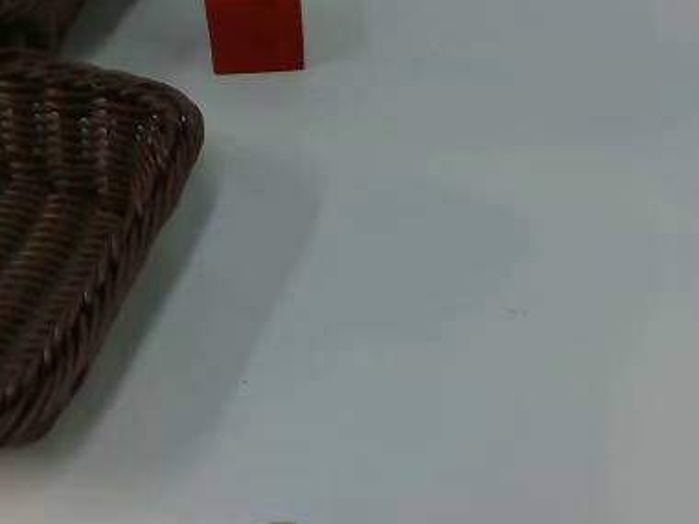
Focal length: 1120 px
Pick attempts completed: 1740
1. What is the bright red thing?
A red block
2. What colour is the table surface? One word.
White
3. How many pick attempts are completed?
1740 pick attempts have been completed.
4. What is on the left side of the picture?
It is a woven wicker-style basket.
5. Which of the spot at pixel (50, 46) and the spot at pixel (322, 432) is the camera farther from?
The spot at pixel (50, 46).
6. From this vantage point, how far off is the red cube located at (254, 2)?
56.7 cm.
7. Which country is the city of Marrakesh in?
Marrakesh is in Morocco.
